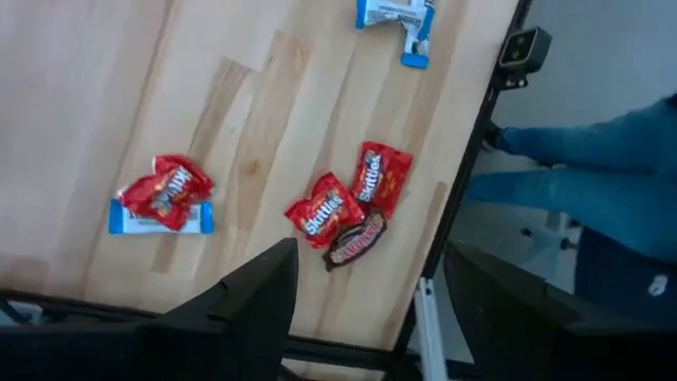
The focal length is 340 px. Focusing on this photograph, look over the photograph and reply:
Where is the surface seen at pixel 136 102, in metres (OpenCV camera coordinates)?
(-0.199, -0.089, 0.331)

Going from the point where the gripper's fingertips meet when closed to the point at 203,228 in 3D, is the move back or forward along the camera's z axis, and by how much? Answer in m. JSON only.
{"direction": "forward", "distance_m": 0.249}

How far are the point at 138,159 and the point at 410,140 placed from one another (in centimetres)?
30.4

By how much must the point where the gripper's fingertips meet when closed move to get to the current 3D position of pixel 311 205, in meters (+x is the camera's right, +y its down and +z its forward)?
(-0.043, -0.006, 0.270)

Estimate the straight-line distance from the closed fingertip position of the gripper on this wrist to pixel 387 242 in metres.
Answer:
0.336

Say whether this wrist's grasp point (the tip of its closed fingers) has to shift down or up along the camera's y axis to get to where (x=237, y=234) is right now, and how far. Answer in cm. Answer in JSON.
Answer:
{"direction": "down", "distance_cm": 2.6}

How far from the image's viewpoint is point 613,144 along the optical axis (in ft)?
2.690

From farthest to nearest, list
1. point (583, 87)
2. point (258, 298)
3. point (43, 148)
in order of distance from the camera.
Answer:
point (583, 87) > point (43, 148) > point (258, 298)

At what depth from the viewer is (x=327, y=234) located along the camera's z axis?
1.253ft

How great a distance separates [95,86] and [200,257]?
195 millimetres

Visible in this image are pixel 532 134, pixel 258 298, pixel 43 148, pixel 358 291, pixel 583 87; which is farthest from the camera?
pixel 583 87

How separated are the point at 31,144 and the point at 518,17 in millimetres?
565

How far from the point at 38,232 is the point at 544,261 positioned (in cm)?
167.9

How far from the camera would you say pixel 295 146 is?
1.261 feet

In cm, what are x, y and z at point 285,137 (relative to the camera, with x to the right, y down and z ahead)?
(-6.2, -6.3, 37.9)

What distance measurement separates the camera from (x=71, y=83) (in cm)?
31.2

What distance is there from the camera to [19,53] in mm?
298

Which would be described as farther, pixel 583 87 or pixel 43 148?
pixel 583 87

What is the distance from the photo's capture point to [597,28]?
1533 mm

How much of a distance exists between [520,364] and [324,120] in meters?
0.346

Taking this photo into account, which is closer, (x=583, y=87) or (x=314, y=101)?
(x=314, y=101)

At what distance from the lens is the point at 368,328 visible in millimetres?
452

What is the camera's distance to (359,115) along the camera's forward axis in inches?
15.80

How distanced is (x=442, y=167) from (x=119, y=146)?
36.8cm

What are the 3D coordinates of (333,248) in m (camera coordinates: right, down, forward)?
(-0.009, 0.062, 0.390)

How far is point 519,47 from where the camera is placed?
41.3 cm

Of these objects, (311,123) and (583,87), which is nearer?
(311,123)
